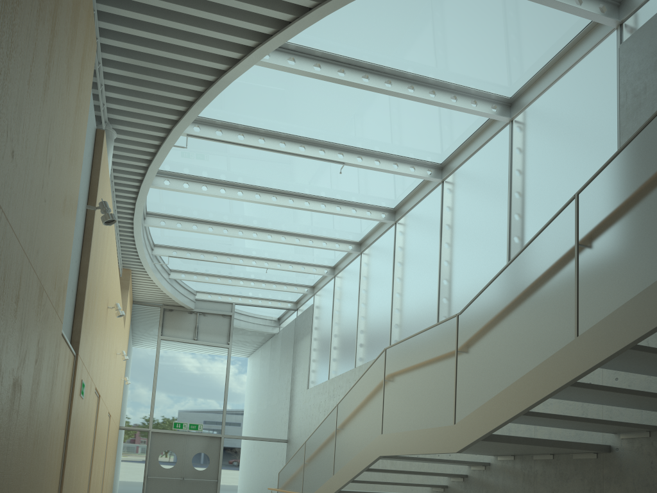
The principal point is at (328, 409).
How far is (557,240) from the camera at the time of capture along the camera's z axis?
12.4 ft

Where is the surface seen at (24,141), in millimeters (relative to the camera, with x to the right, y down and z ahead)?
(-1252, -1105, 2246)

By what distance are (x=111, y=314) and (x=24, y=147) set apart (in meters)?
5.91

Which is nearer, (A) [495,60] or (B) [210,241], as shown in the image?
(A) [495,60]

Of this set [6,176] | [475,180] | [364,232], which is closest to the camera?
[6,176]

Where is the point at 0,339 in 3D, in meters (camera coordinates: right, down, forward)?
(-1.31, -0.28, 2.18)

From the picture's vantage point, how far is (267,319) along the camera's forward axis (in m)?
16.4

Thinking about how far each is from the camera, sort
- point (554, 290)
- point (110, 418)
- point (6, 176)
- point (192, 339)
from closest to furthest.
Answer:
point (6, 176) < point (554, 290) < point (110, 418) < point (192, 339)

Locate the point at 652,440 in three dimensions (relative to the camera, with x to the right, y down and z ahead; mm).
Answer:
(2773, 259, 4661)

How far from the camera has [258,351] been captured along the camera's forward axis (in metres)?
16.2

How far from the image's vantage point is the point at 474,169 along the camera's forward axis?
7859 mm

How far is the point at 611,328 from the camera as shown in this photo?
10.6 ft

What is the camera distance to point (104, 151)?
16.5 ft

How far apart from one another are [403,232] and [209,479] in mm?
8928

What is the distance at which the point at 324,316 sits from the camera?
1405 centimetres

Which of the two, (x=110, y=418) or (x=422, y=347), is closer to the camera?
(x=422, y=347)

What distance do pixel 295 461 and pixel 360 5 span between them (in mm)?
6459

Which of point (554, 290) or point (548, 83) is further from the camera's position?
point (548, 83)

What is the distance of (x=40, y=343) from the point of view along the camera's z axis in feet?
9.78

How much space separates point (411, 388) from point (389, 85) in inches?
156

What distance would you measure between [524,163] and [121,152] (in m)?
5.29

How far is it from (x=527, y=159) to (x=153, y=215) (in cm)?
701

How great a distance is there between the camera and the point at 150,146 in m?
7.29
